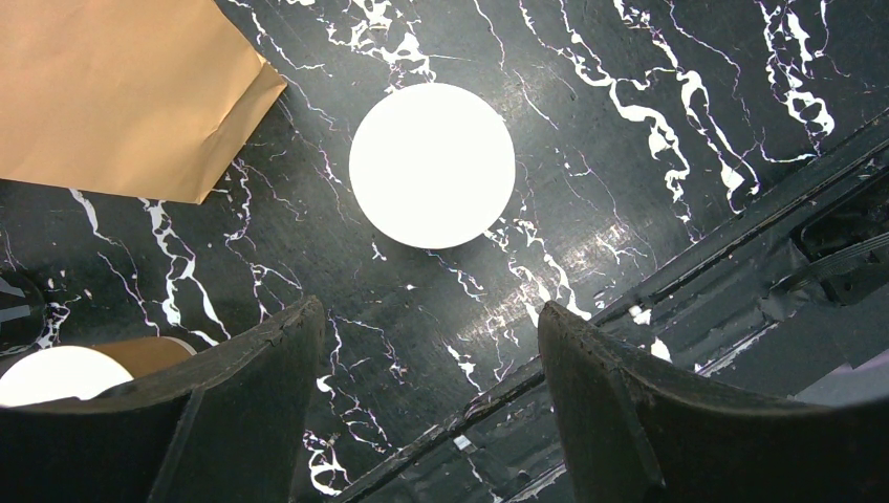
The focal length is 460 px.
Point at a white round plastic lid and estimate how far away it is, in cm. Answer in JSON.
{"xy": [433, 154], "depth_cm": 24.1}
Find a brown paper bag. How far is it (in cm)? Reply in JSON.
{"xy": [139, 89], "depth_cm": 21.3}
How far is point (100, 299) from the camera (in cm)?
33.5
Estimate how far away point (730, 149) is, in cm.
33.5
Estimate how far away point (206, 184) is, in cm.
32.0
